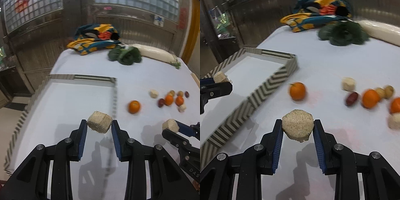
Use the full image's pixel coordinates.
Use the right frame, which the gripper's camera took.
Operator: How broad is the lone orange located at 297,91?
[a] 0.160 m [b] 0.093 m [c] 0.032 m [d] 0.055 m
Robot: [c]
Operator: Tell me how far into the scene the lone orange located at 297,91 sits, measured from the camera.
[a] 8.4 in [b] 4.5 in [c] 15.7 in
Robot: [a]
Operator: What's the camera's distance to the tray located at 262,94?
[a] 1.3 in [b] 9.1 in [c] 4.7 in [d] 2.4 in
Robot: [b]
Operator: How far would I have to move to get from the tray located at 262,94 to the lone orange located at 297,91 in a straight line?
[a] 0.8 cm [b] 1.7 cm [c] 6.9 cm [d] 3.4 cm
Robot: [c]
